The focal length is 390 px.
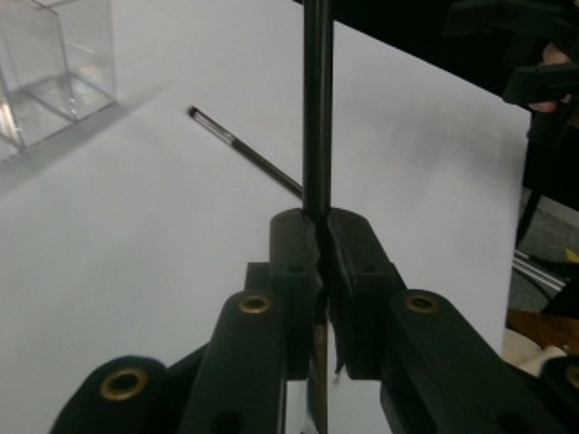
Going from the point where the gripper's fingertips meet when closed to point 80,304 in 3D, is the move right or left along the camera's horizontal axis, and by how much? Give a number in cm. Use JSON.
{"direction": "left", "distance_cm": 11.5}

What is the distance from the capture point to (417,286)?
0.873ft

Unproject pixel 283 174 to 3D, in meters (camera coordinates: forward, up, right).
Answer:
(0.295, 0.032, -0.005)

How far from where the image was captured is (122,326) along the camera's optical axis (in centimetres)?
19.8

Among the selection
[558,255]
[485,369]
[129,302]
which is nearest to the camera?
[485,369]

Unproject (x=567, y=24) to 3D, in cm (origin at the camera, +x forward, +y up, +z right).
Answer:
(28.7, 13.9, 20.1)

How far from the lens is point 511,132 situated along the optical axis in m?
0.444

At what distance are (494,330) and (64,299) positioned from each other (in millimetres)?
260

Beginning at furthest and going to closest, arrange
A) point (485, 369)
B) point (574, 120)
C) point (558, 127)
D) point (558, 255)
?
point (558, 255) > point (574, 120) > point (558, 127) > point (485, 369)

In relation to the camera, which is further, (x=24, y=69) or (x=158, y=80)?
(x=158, y=80)

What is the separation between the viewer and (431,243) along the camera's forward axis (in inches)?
11.71

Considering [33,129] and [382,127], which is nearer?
[33,129]

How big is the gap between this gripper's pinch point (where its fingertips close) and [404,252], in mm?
187

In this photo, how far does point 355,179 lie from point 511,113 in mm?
281

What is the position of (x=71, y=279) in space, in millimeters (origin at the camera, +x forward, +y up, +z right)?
(206, -33, -117)

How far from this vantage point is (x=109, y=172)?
259 millimetres

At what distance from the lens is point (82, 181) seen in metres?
0.248

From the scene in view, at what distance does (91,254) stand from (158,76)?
0.618 ft

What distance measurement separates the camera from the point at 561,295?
0.462 metres

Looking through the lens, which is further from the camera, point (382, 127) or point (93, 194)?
point (382, 127)

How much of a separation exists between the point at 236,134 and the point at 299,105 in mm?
82

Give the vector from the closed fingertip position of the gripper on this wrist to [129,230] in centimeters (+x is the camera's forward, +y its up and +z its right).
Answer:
(12.1, -0.1, -10.4)

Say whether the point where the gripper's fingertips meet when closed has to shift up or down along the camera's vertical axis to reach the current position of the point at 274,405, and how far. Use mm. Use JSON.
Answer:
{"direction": "down", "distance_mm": 17}

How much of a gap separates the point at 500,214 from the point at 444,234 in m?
0.074

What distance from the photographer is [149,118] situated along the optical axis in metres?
0.304

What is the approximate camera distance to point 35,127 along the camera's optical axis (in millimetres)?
247

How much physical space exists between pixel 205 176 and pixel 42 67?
117 millimetres
